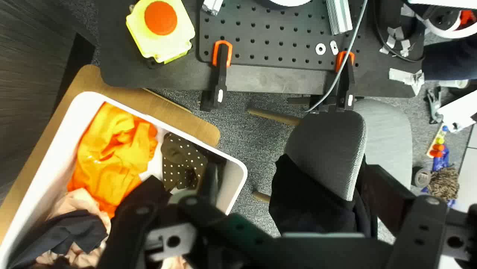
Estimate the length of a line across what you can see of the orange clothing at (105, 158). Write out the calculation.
True size ≈ 11.8 cm
Edge pixels: (78, 145), (138, 174)
Size in pixels = √((138 − 78)² + (174 − 145)²) = 67 px
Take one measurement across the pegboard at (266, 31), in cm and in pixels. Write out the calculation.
True size ≈ 26.7 cm
Edge pixels: (199, 27), (350, 36)
Size in pixels = √((350 − 199)² + (36 − 27)²) = 151 px
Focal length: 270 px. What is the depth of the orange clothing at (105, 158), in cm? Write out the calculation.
Distance from the camera = focal length × true size / size in pixels = 270 × 11.8 / 67 = 47.6 cm
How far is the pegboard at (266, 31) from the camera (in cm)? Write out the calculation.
Distance from the camera = focal length × true size / size in pixels = 270 × 26.7 / 151 = 47.7 cm
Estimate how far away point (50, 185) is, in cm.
43.8
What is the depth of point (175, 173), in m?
0.55
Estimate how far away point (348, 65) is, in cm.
47.8
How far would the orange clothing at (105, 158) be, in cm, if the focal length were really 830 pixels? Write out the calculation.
Distance from the camera = focal length × true size / size in pixels = 830 × 11.8 / 67 = 146.2 cm
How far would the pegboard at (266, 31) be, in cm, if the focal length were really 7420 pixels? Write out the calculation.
Distance from the camera = focal length × true size / size in pixels = 7420 × 26.7 / 151 = 1312.0 cm
